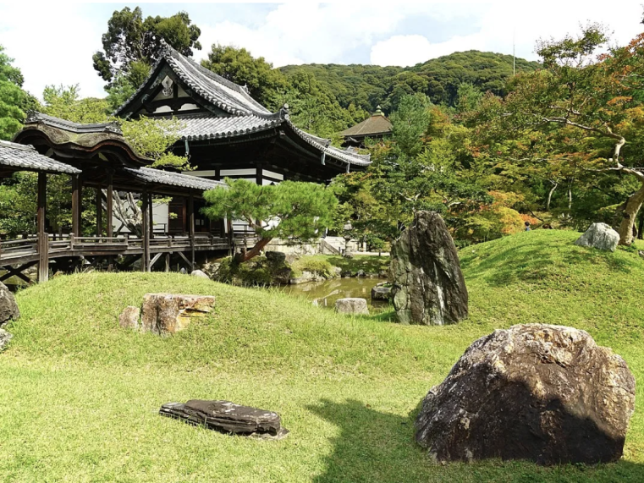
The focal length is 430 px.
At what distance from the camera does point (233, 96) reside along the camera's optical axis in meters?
24.3

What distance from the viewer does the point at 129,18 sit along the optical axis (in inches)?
1724

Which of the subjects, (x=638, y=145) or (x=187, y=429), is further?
(x=638, y=145)

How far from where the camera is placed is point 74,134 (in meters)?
12.0

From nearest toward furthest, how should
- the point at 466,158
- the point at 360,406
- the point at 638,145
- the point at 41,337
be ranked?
the point at 360,406 < the point at 41,337 < the point at 638,145 < the point at 466,158

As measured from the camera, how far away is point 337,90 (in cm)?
7960

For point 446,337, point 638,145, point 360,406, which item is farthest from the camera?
point 638,145

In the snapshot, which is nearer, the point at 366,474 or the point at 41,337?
the point at 366,474

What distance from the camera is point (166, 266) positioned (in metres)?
15.6

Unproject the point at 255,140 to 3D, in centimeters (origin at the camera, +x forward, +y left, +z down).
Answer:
(1826, 284, -427)

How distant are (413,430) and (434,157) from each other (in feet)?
58.3

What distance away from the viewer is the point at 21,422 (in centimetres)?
421

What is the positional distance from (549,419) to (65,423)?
4650 millimetres

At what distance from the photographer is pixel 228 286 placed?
10187 millimetres

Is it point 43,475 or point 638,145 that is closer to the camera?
point 43,475

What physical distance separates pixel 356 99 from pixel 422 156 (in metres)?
59.7

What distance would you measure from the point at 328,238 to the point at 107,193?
13367 mm

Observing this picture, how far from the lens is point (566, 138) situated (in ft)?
54.3

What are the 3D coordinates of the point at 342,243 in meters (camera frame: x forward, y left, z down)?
(24.90, -1.16, 0.10)

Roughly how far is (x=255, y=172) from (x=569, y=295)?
44.2ft

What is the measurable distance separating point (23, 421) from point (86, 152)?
9034 millimetres

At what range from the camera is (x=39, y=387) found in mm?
5291

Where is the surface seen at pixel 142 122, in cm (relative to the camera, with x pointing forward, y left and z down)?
(1680, 705, -468)
